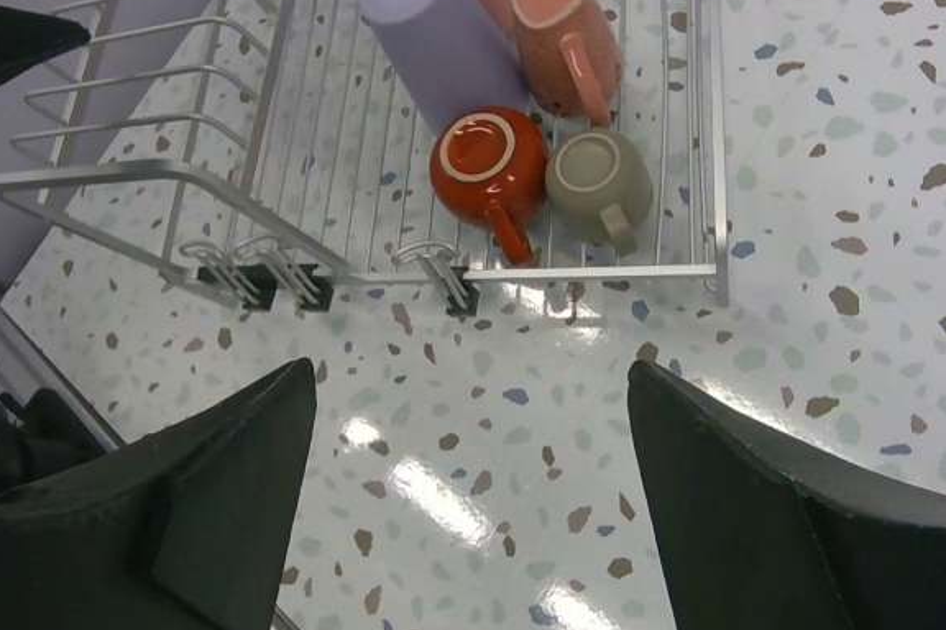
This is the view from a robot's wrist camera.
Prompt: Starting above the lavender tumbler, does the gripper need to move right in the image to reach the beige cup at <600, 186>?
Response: yes

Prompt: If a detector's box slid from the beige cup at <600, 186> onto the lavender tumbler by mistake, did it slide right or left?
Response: left

